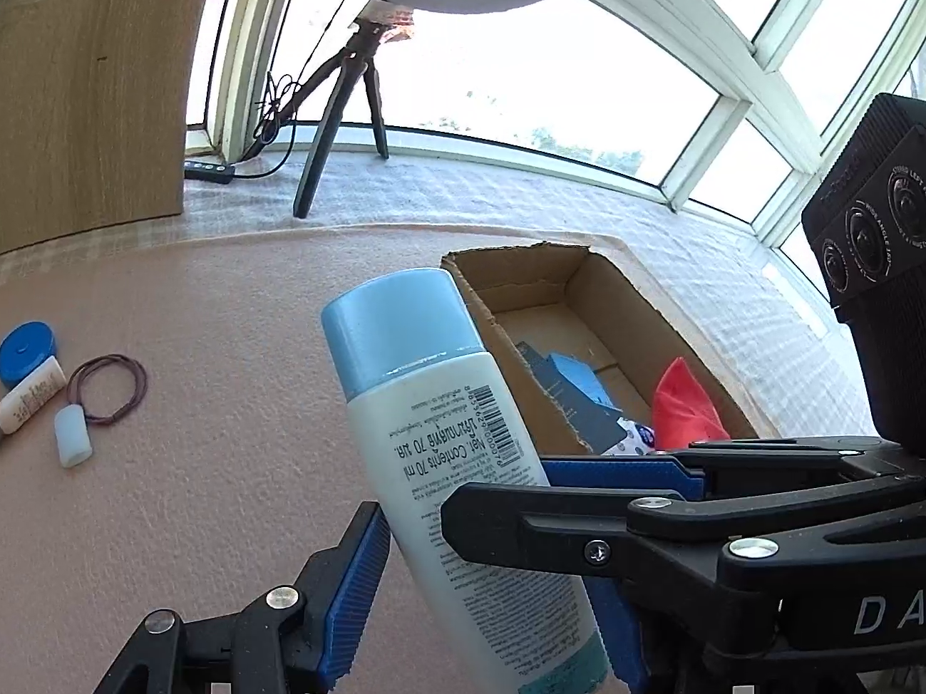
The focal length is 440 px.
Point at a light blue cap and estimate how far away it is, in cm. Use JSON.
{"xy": [398, 325], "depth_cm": 10.4}
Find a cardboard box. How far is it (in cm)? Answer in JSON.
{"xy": [549, 296], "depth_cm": 38.3}
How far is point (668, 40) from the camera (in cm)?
50.3
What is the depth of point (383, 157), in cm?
47.9
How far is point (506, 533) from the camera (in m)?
0.087
